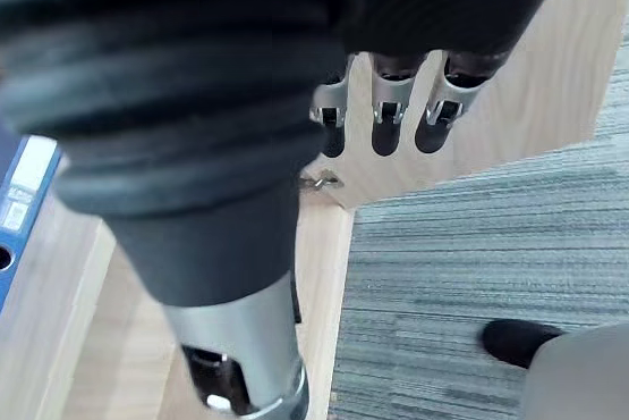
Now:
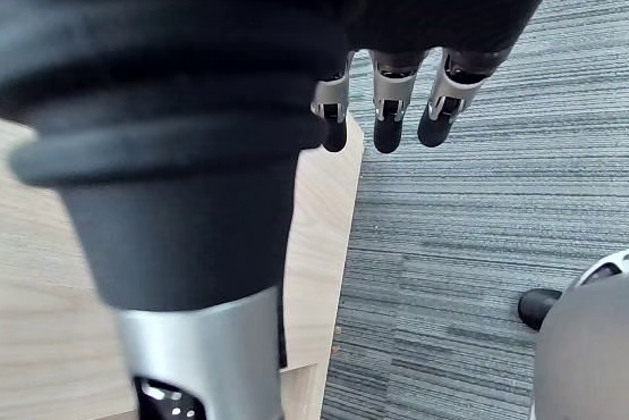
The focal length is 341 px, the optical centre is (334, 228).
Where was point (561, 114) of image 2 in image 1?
[538, 173]
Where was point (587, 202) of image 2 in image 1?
[572, 255]
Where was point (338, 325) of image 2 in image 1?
[334, 390]
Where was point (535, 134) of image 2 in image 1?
[514, 193]
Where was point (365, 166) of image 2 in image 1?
[357, 228]
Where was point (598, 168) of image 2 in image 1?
[579, 222]
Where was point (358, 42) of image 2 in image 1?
on the gripper
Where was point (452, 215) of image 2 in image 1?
[442, 272]
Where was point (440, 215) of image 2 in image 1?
[430, 272]
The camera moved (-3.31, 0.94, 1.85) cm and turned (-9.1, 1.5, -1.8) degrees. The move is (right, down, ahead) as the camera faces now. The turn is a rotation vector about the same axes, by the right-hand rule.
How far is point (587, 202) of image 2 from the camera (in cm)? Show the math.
Match in image 1: (572, 255)
Lens distortion: small
Corrected for the turn = (572, 255) rotated by (9.1, -1.5, 1.8) degrees = (558, 208)
Parallax in x = 558 - 587 = -29 px
Pixels from centre = 558 - 334 = 224 px
Depth = (focal length × move right - pixels from centre × move ahead) / parallax = (341 × (-3.31) - 224 × 1.85) / (-29) = (-1128.71 - 414.4) / (-29) = -1543.11 / (-29) = 53.2 cm
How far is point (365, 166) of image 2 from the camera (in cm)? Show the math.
Match in image 1: (357, 228)
Lens distortion: small
Corrected for the turn = (357, 228) rotated by (9.1, -1.5, 1.8) degrees = (349, 174)
Parallax in x = 349 - 365 = -16 px
Pixels from centre = 349 - 334 = 15 px
Depth = (focal length × move right - pixels from centre × move ahead) / parallax = (341 × (-3.31) - 15 × 1.85) / (-16) = (-1128.71 - 27.75) / (-16) = -1156.46 / (-16) = 72.3 cm
